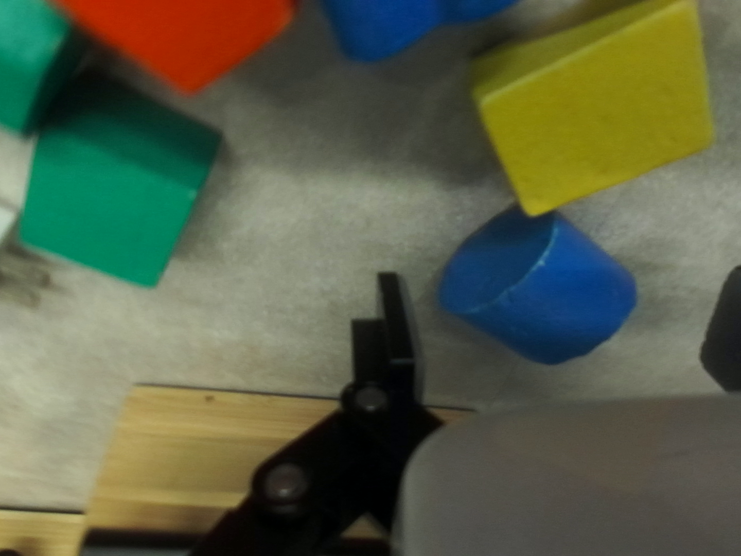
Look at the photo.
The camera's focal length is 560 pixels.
If this photo were flipped left-to-right, on which side would the yellow block located at (591, 95) appear, left or right?
Answer:
left
Which side of the frame, right or left, is free of the yellow block located at (591, 95)?
Answer:
left
For someone being photographed and looking back at this camera, is the blue block located at (536, 286) on their left or right?
Answer:
left
